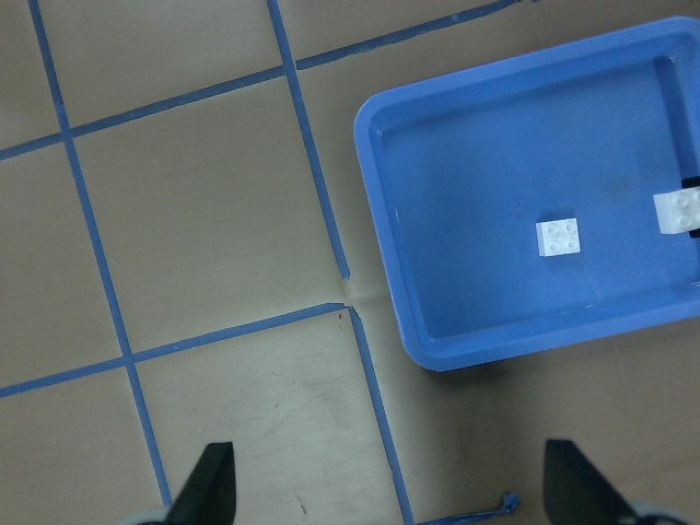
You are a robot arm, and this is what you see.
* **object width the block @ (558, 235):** 3.6cm.
